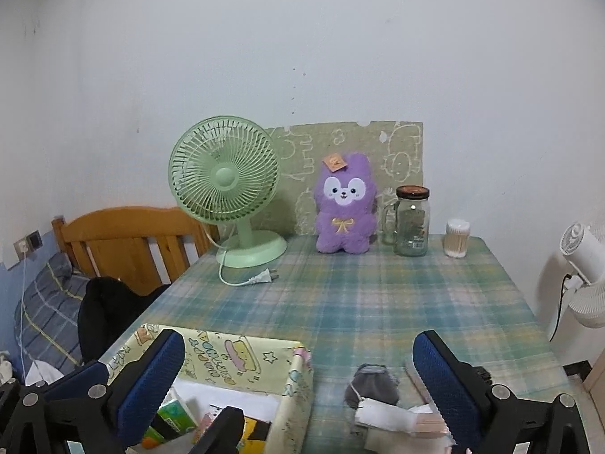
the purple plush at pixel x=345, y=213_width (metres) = 0.13
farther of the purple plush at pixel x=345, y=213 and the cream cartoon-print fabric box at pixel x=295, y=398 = purple plush
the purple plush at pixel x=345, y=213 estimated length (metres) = 0.21
